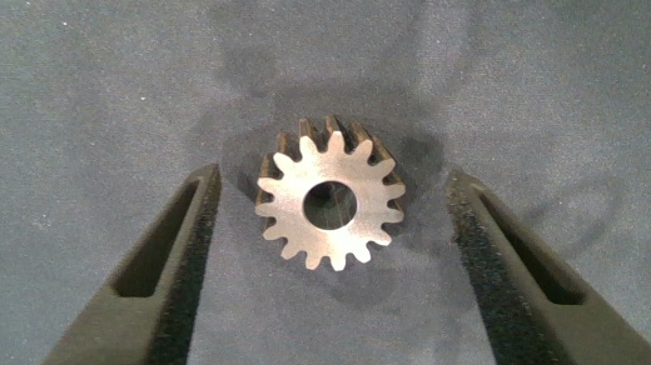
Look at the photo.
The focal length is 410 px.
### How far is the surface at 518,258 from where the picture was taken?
Roughly 9.0 cm.

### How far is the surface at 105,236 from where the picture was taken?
Roughly 13.9 cm.

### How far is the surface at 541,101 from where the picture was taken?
Roughly 13.5 cm.

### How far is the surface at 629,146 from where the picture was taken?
Roughly 14.4 cm.

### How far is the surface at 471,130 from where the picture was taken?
Roughly 13.7 cm.

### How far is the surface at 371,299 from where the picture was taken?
Roughly 15.8 cm.

